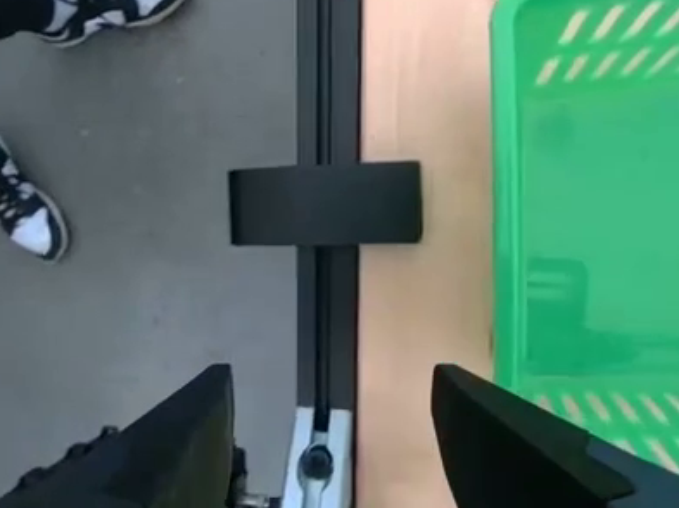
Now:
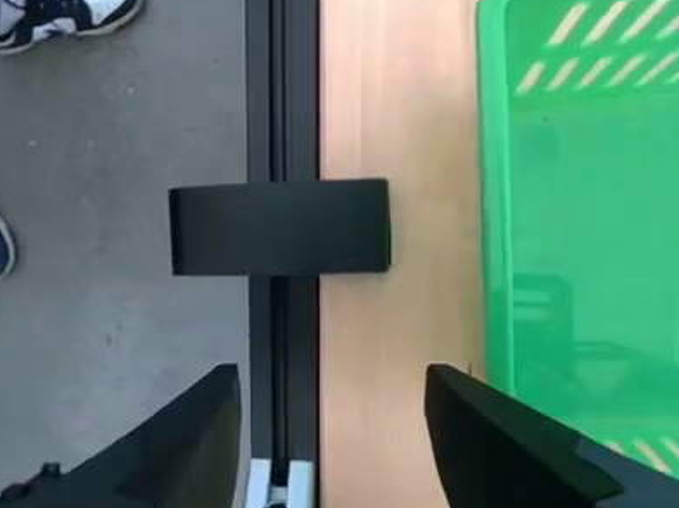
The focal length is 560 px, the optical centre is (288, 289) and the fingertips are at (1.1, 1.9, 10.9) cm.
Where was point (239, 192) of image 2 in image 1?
[291, 173]
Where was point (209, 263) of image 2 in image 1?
[264, 234]
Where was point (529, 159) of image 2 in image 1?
[545, 145]
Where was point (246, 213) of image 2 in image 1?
[296, 191]
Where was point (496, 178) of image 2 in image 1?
[505, 173]
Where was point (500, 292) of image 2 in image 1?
[507, 269]
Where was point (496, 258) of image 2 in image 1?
[503, 240]
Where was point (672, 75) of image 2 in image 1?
[678, 66]
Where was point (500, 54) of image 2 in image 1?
[509, 59]
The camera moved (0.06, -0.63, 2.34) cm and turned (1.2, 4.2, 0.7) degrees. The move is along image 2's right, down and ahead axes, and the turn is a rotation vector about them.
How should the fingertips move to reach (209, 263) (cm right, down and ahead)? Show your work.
In image 1: (264, 234)
Lens distortion: small
Corrected for the turn = (264, 234) rotated by (-1.2, -4.2, -0.7) degrees = (222, 246)
Disparity in y = 246 - 263 = -17 px
Pixels from centre = 246 - 289 = -43 px
Depth = (focal length * move down - pixels from centre * move ahead) / disparity = (560 * (-0.63) - (-43) * 2.34) / (-17) = (-352.8 - (-100.62)) / (-17) = -252.18 / (-17) = 14.8 cm
Right of the camera = (x - centre x) * depth / focal length = (209 - 288) * 14.8 / 560 = -2.1 cm
Down from the camera = (y - centre y) * depth / focal length = (263 - 289) * 14.8 / 560 = -0.7 cm
From the fingertips = (right, down, depth) - fingertips = (-2.1, -0.7, 14.8) - (1.1, 1.9, 10.9) = (-3.2, -2.6, 3.9) cm
Between the fingers? no
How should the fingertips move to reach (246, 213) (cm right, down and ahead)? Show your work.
In image 1: (296, 191)
Lens distortion: small
Corrected for the turn = (296, 191) rotated by (-1.2, -4.2, -0.7) degrees = (254, 203)
Disparity in y = 203 - 213 = -10 px
Pixels from centre = 203 - 289 = -86 px
Depth = (focal length * move down - pixels from centre * move ahead) / disparity = (560 * (-0.63) - (-86) * 2.34) / (-10) = (-352.8 - (-201.24)) / (-10) = -151.56 / (-10) = 15.2 cm
Right of the camera = (x - centre x) * depth / focal length = (246 - 288) * 15.2 / 560 = -1.1 cm
Down from the camera = (y - centre y) * depth / focal length = (213 - 289) * 15.2 / 560 = -2.1 cm
From the fingertips = (right, down, depth) - fingertips = (-1.1, -2.1, 15.2) - (1.1, 1.9, 10.9) = (-2.2, -4.0, 4.3) cm
Between the fingers? no
